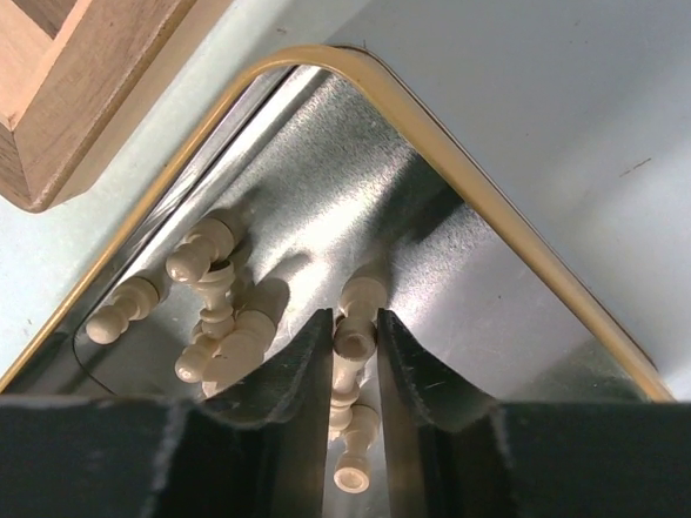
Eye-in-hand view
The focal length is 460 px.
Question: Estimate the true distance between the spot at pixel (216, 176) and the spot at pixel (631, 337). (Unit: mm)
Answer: around 161 millimeters

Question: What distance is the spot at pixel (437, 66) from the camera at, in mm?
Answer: around 137 millimeters

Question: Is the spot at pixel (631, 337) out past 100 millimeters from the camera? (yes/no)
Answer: yes

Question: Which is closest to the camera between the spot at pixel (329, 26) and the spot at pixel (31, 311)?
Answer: the spot at pixel (329, 26)

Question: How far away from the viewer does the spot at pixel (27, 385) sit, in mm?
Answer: around 176 millimeters

